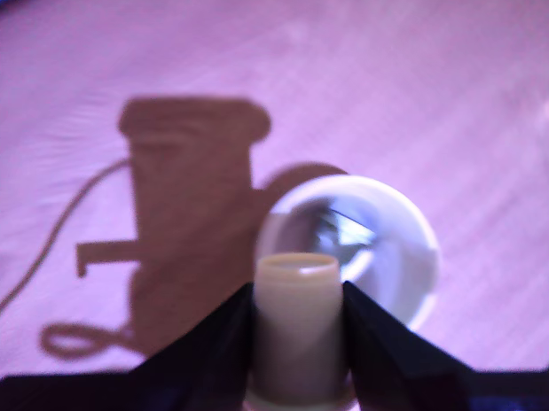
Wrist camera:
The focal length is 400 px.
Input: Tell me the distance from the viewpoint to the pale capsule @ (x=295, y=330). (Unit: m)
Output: 0.104m
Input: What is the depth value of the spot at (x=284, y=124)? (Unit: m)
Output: 0.272m
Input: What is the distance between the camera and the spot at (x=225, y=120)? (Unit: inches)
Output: 10.6in
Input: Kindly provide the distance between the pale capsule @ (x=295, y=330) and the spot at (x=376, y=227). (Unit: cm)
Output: 13.4cm
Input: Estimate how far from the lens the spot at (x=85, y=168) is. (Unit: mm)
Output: 256mm
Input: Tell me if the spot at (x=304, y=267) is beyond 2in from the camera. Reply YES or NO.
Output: YES
